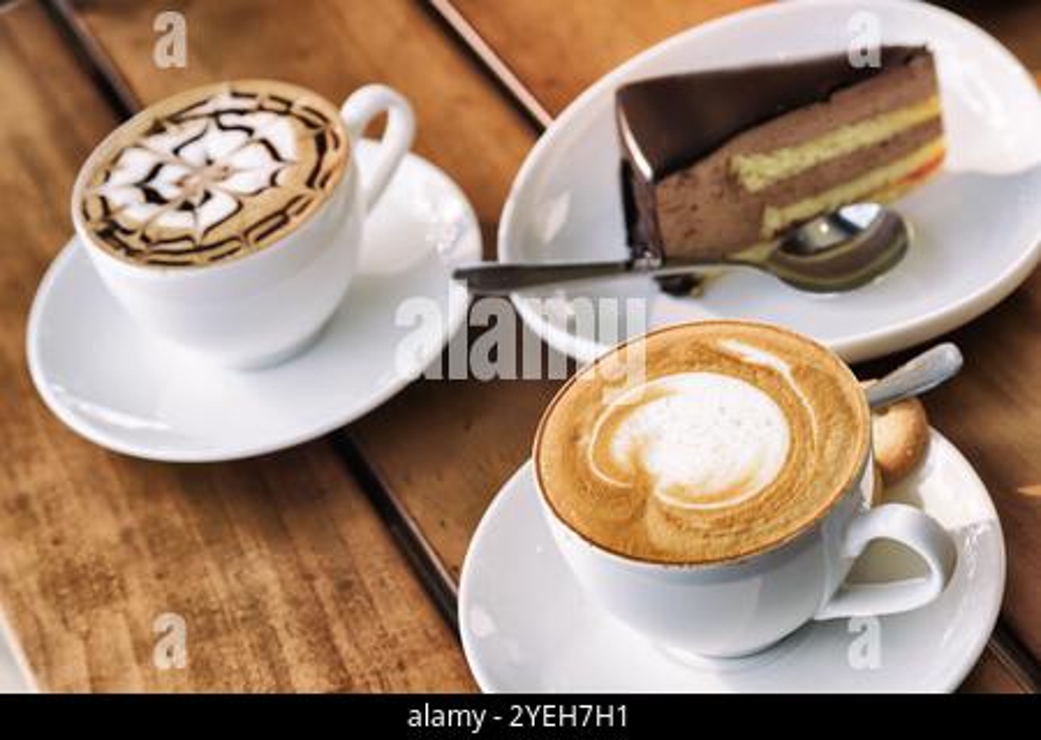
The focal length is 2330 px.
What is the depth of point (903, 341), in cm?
70.3
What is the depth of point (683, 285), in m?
0.773
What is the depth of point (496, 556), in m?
0.664
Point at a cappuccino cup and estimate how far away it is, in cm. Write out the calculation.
Position in the image: (722, 489)
Opposite edges: (542, 419), (949, 576)
Size in the image = √((949 − 542)² + (576 − 419)²) = 436 px
True size ≈ 11.3 cm
Depth = focal length × true size ÷ size in the image = 2330 × 11.3 ÷ 436 = 60.4 cm
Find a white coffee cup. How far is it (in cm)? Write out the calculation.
Position in the image: (764, 579)
Opposite edges: (593, 597), (954, 556)
Size in the image = √((954 − 593)² + (597 − 556)²) = 363 px
True size ≈ 9.2 cm
Depth = focal length × true size ÷ size in the image = 2330 × 9.2 ÷ 363 = 59.1 cm
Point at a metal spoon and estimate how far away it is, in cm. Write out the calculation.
Position in the image: (785, 260)
Opposite edges: (456, 278), (905, 241)
Size in the image = √((905 − 456)² + (278 − 241)²) = 451 px
True size ≈ 14.7 cm
Depth = focal length × true size ÷ size in the image = 2330 × 14.7 ÷ 451 = 75.9 cm
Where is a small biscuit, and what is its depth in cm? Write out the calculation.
Position in the image: (901, 438)
Opposite edges: (889, 484), (910, 398)
Size in the image = √((910 − 889)² + (484 − 398)²) = 89 px
True size ≈ 2.5 cm
Depth = focal length × true size ÷ size in the image = 2330 × 2.5 ÷ 89 = 65.4 cm
